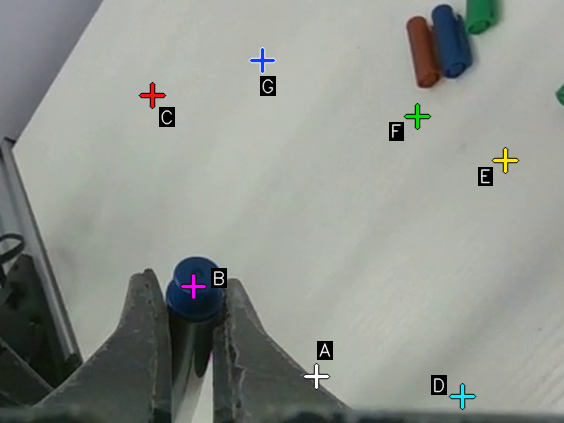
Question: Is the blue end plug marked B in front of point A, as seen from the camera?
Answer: yes

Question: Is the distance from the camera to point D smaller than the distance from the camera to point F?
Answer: yes

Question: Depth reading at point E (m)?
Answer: 0.304

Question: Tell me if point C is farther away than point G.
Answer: yes

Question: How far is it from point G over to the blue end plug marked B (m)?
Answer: 0.349

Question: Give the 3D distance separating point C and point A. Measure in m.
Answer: 0.301

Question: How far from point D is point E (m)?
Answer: 0.104

